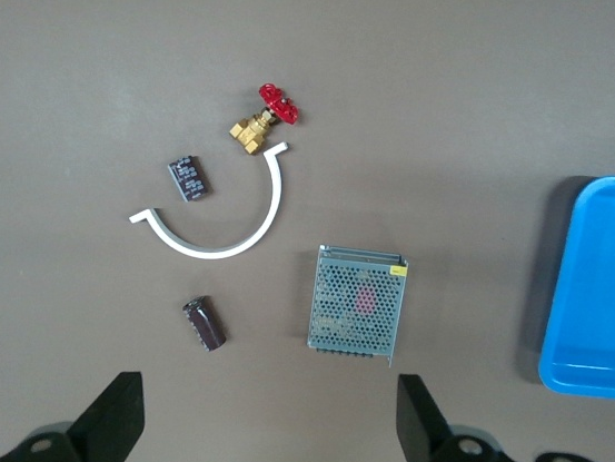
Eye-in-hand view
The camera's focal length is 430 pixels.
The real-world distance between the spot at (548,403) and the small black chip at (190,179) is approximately 53.4 cm.
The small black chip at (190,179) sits 48.0 cm from the camera.
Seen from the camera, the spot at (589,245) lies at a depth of 52.1 cm.
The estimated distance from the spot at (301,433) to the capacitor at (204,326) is 20.2 cm.
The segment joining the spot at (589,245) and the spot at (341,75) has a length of 35.8 cm.
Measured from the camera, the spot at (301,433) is 57.0 cm away.
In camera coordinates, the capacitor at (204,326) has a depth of 51.4 cm.
